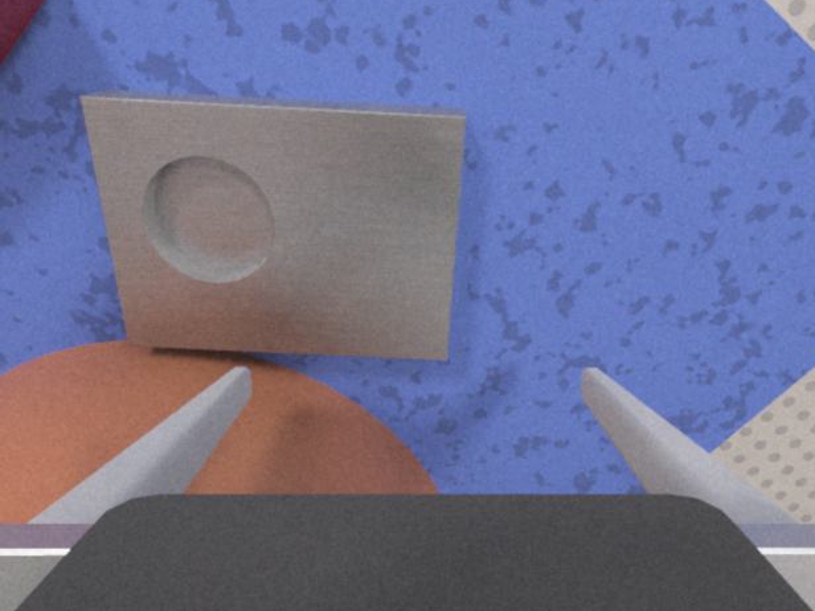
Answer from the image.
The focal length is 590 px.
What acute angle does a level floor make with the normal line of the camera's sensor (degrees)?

Approximately 64 deg

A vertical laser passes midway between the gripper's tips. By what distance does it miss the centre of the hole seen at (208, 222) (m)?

Approximately 0.07 m

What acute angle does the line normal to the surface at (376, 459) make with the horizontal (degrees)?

Approximately 0 deg

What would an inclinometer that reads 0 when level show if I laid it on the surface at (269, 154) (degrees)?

Approximately 0 deg

